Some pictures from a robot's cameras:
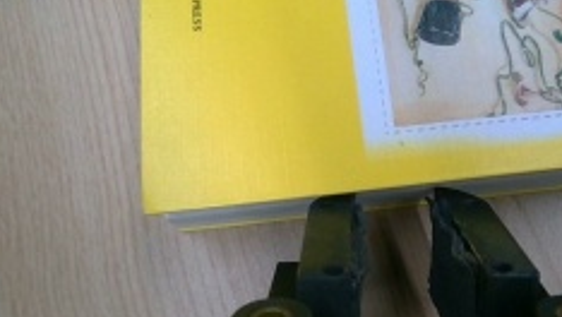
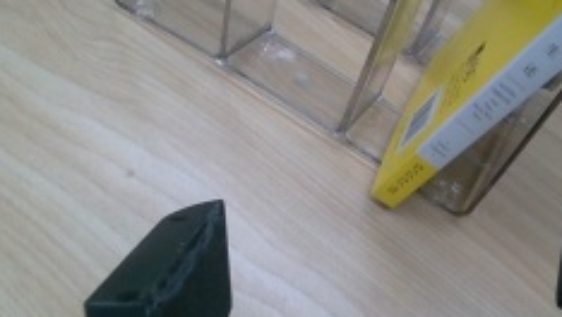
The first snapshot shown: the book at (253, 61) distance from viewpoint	4.3 inches.
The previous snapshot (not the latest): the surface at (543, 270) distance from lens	4.1 inches.
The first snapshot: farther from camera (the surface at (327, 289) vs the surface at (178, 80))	The surface at (178, 80).
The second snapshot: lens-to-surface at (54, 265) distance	8.4 inches.
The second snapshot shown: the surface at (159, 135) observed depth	10.4 inches.
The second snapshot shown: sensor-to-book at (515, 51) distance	7.1 inches.
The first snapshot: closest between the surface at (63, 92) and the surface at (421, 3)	The surface at (421, 3).
